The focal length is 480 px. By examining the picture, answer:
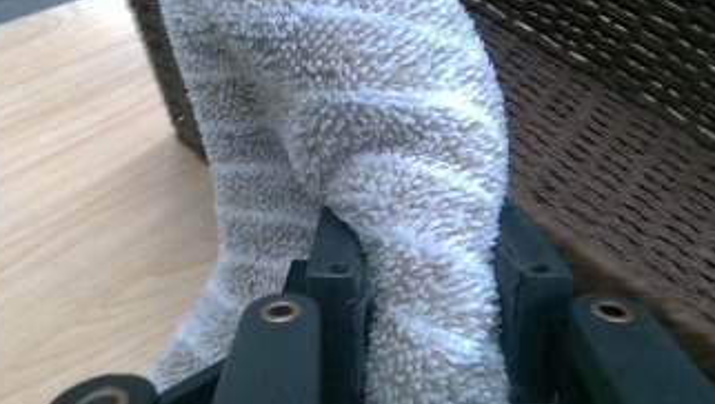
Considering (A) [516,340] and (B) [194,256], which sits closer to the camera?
(A) [516,340]

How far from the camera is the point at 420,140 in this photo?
0.09 m

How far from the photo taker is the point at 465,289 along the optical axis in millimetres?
83

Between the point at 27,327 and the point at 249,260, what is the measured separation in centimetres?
14.7

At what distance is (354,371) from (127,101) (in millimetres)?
280

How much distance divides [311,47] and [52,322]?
0.19 m

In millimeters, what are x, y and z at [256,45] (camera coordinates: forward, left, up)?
(92, 19, 30)

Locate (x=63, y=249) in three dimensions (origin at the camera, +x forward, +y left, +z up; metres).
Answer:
(0.235, 0.142, -0.023)

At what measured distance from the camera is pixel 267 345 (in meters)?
0.07

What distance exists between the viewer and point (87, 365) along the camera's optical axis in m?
0.20

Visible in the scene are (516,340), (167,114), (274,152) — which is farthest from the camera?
(167,114)

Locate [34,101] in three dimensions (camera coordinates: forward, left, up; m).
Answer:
(0.295, 0.196, 0.061)

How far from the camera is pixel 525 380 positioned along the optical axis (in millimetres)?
80

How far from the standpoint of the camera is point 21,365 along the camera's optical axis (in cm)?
20.1

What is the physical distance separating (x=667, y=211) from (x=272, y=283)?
24.9 cm

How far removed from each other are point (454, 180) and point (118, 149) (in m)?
0.25

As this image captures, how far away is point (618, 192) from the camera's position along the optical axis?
10.96 inches

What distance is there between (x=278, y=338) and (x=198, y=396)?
1.6 cm

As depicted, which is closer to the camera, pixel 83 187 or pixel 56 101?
pixel 83 187

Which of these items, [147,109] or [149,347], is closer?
[149,347]

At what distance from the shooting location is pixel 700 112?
0.995ft

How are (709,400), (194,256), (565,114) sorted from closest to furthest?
(709,400)
(194,256)
(565,114)

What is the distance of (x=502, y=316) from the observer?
8.3 centimetres
